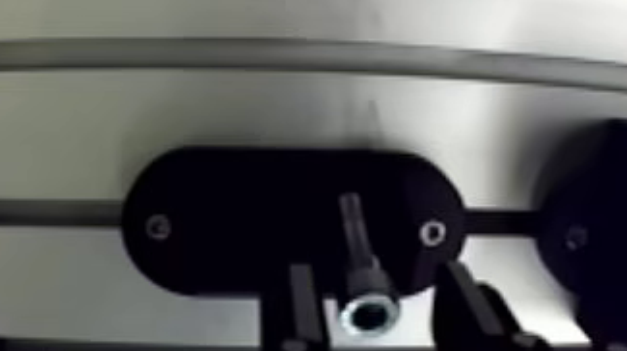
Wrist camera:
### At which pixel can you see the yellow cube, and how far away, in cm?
yellow cube not visible

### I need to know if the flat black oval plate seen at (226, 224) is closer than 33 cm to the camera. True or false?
true

